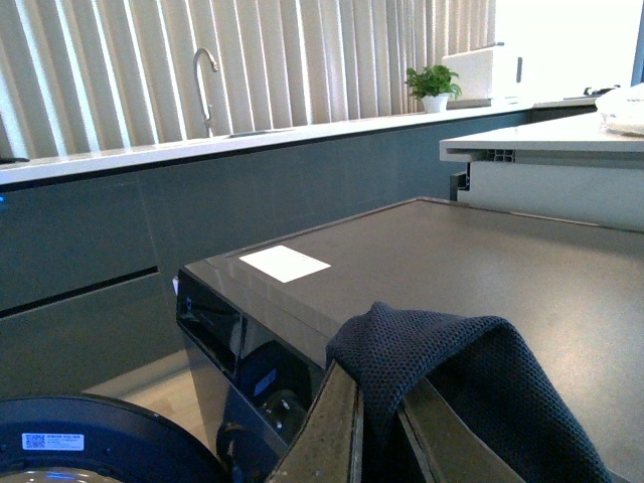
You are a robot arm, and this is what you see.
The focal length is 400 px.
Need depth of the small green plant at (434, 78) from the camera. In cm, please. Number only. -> 234.2
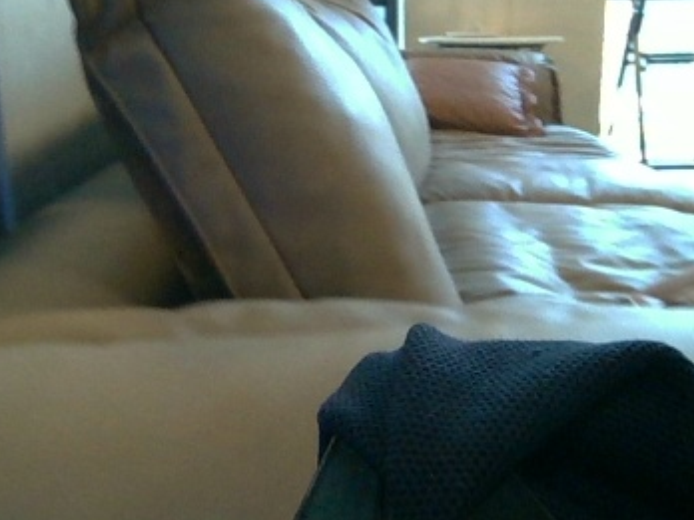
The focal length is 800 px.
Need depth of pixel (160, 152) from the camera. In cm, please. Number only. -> 49.0
